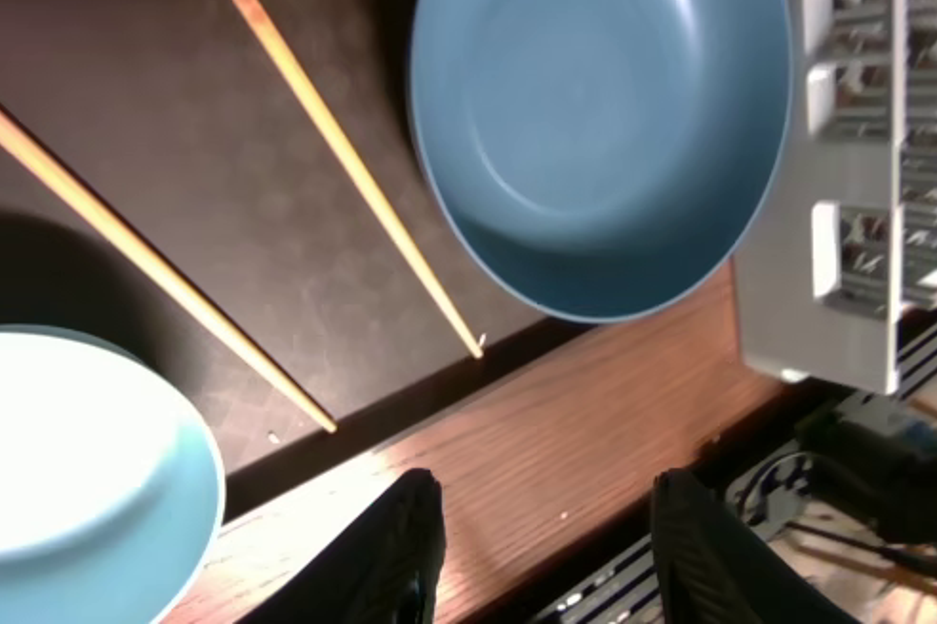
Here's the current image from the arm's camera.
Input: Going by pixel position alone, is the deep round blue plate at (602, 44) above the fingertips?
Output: yes
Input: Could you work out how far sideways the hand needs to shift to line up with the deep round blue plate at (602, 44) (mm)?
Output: 29 millimeters right
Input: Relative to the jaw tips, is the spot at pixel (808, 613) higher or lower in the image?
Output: lower
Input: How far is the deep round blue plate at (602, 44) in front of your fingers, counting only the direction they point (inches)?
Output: 9.8 inches
